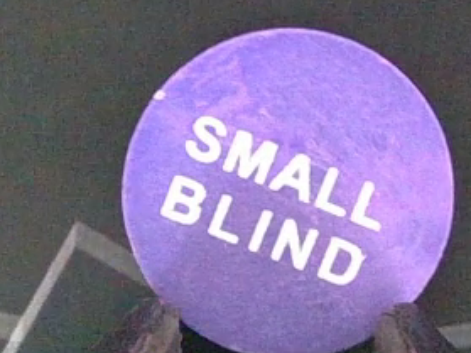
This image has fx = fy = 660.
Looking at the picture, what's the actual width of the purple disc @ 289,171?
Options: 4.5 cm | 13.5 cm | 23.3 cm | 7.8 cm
4.5 cm
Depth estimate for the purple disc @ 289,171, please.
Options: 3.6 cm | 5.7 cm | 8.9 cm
8.9 cm
